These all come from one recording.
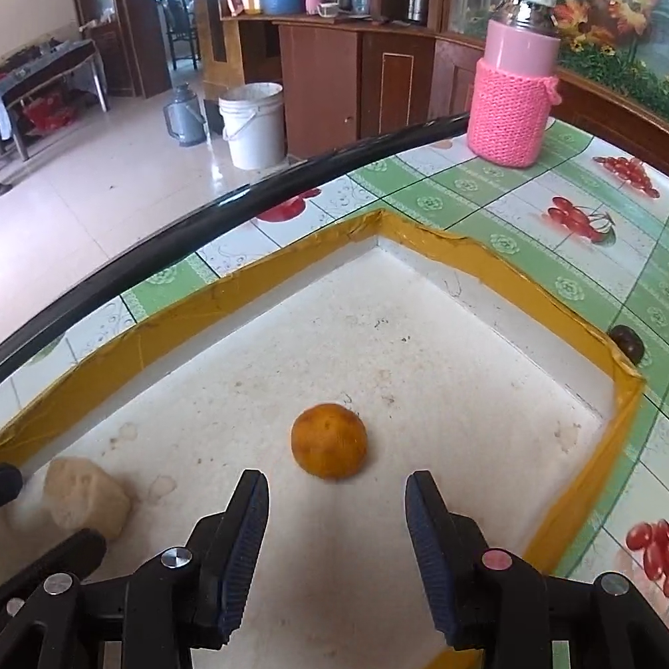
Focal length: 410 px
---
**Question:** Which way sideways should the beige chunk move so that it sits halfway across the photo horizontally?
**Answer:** Right.

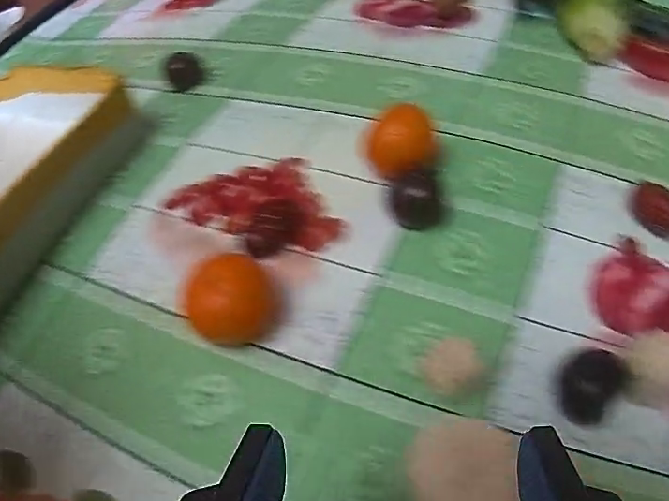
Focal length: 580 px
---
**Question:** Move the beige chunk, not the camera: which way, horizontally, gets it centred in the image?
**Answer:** Left.

